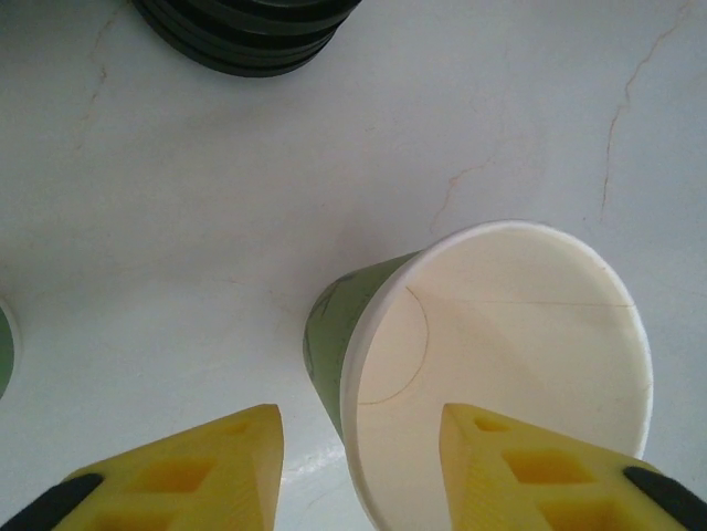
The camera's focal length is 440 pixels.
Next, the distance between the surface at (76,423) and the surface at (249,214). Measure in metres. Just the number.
0.107

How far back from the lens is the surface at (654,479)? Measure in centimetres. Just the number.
6.1

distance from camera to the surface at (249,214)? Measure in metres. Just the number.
0.190

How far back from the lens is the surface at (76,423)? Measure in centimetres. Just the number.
16.8

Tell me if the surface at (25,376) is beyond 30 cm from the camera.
No

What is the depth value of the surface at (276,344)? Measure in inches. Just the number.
7.6

